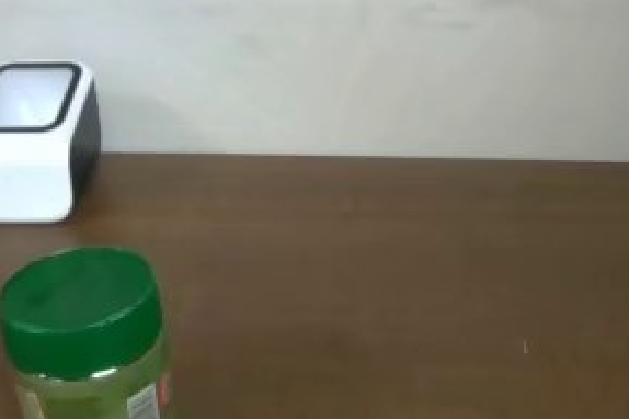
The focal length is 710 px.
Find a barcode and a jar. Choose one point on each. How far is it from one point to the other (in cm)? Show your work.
Barcode: pixel (143, 404), depth ≈ 30.3 cm
Jar: pixel (79, 301), depth ≈ 29.0 cm
Offset in the image plane ≈ 5.1 cm
Depth offset = 30.3 - 29.0 = 1.3 cm
Straight-line distance = √(offset in the image plane² + depth offset²) = √(5.1² + 1.3²) = 5.3 cm
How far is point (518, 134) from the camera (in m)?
0.605
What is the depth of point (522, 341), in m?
0.397
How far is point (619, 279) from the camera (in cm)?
44.9
